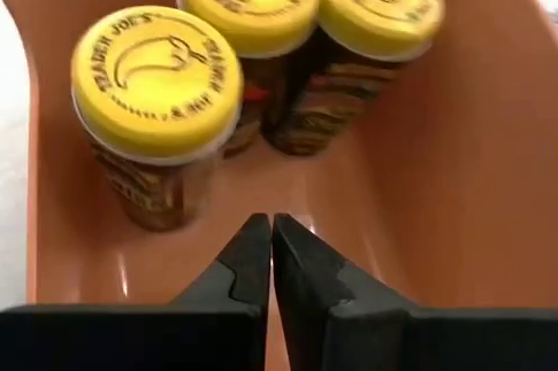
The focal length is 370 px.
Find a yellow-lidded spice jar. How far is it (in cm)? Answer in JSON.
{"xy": [382, 7], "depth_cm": 13.8}
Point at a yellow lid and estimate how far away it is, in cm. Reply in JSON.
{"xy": [158, 79], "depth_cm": 11.3}
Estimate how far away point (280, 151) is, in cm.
23.0
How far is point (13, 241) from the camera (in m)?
0.190
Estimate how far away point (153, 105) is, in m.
0.109
